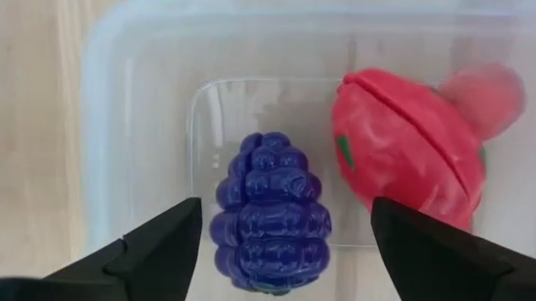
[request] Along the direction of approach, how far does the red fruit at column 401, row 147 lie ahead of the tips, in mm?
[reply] about 5 mm
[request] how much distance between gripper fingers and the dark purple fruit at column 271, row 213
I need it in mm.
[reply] about 8 mm
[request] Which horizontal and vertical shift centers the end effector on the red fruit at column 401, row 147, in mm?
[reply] 37 mm right, 23 mm up
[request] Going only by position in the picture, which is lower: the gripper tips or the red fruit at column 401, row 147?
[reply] the gripper tips
